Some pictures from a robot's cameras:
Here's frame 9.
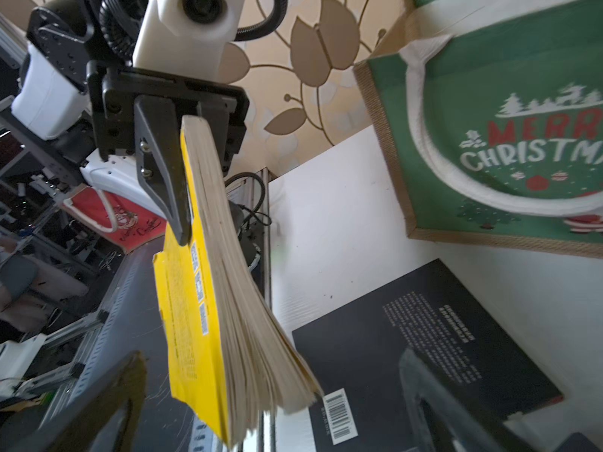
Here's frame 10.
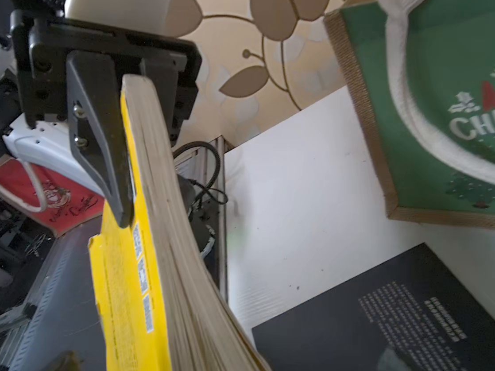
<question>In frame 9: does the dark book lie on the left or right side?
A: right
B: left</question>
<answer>A: right</answer>
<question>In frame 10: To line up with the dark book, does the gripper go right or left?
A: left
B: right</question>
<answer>B: right</answer>
